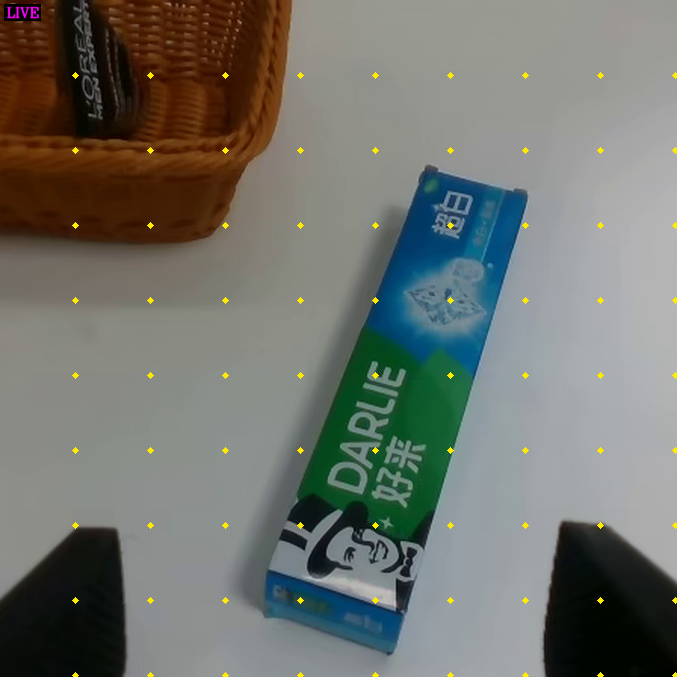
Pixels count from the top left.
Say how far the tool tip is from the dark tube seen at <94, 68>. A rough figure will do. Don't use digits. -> Thirty-seven centimetres.
